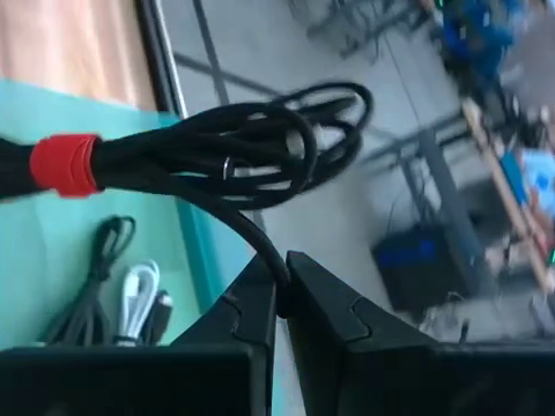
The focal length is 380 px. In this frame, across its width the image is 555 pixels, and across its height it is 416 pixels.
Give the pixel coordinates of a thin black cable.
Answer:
(97, 277)

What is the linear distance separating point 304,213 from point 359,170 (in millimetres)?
957

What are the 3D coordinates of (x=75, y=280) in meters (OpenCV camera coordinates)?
(-0.149, 0.053, 0.267)

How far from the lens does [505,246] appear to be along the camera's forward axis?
243.2cm

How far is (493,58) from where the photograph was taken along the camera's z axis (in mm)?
4483

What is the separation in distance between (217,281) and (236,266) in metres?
0.025

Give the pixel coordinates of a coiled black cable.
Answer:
[229,146]

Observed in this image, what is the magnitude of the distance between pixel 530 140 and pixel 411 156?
0.810 meters

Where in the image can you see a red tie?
(64, 164)

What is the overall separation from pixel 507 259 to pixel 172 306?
270.1 centimetres

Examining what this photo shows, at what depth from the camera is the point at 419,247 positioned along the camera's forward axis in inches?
97.84

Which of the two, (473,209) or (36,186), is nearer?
(36,186)

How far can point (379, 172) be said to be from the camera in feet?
10.724

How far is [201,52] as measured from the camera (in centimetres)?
201.6

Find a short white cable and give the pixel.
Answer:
(139, 297)

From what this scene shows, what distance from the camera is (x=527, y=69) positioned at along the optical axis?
14.147 ft

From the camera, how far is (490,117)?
9.439ft

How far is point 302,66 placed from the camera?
9.351 feet

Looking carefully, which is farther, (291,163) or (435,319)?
(435,319)

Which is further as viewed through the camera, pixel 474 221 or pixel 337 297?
pixel 474 221

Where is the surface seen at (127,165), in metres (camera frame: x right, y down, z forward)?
(-0.041, -0.011, 0.099)
